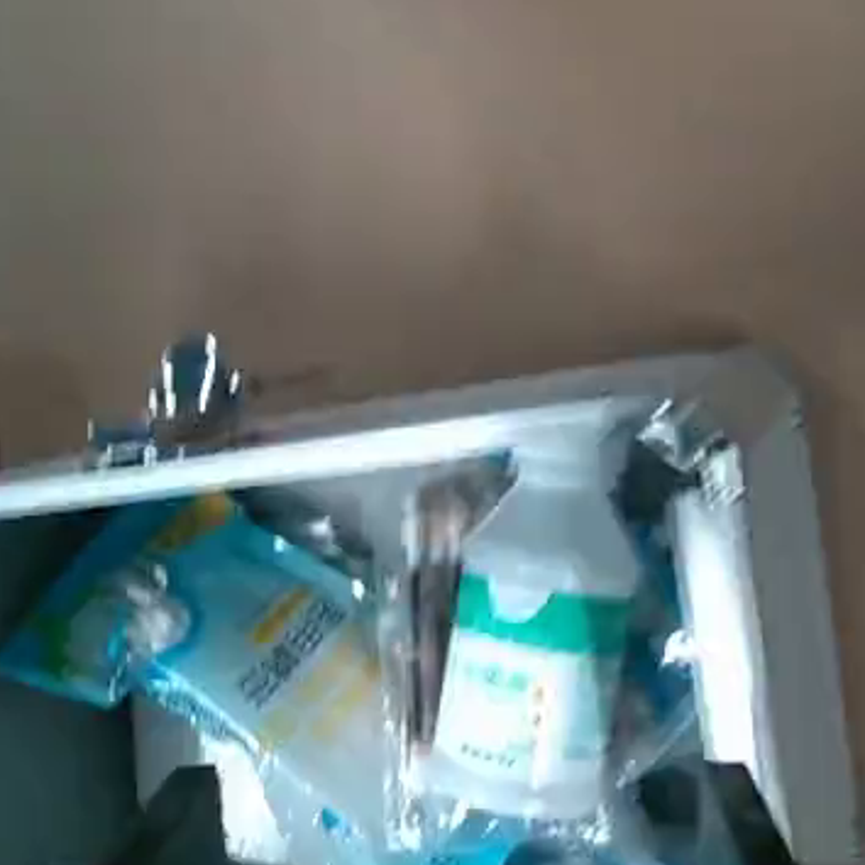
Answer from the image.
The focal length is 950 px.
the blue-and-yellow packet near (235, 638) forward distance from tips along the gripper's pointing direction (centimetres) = 13.3
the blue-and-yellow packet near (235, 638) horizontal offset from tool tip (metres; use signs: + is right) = -0.080
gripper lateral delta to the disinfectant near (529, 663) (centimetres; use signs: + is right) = 1.0
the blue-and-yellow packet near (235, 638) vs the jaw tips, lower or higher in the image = higher
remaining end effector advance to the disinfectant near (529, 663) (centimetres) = 6.7
